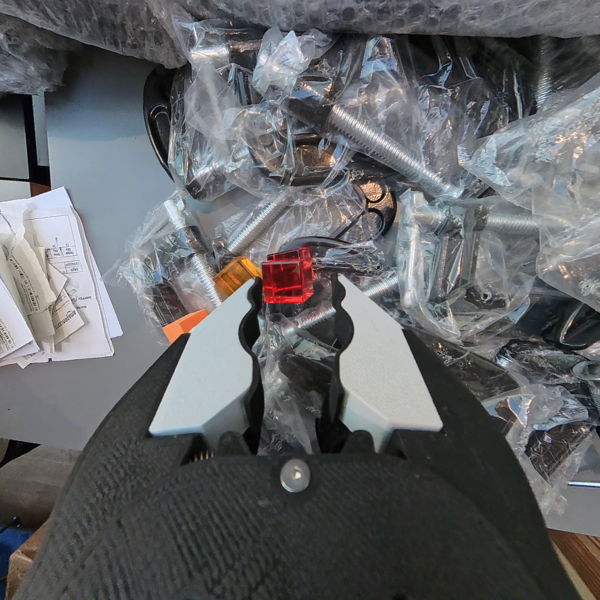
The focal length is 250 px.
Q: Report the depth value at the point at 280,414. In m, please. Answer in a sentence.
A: In camera coordinates, the point at 280,414 has a depth of 0.177 meters.
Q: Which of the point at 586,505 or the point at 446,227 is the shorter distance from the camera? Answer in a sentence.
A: In the depth comparison of the point at 586,505 and the point at 446,227, the closer one is the point at 446,227.
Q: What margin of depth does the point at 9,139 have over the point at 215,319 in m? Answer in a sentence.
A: The camera's distance to the point at 9,139 is greater than its distance to the point at 215,319 by 0.121 meters.
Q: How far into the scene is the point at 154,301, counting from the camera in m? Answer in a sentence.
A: The camera is separated from the point at 154,301 by 0.212 meters.
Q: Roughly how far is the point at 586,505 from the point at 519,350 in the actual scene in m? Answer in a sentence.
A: In the real scene, the point at 586,505 and the point at 519,350 are separated by 0.190 meters, point to point.
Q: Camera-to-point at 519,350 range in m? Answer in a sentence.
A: The camera is separated from the point at 519,350 by 0.172 meters.
